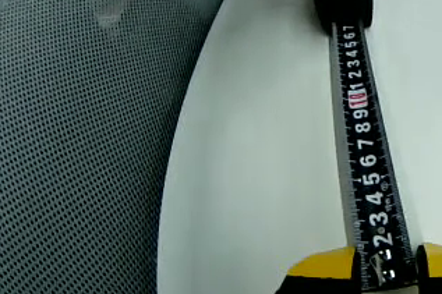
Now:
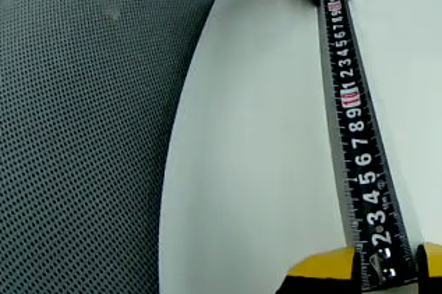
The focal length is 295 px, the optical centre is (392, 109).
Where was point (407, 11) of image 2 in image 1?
[425, 41]
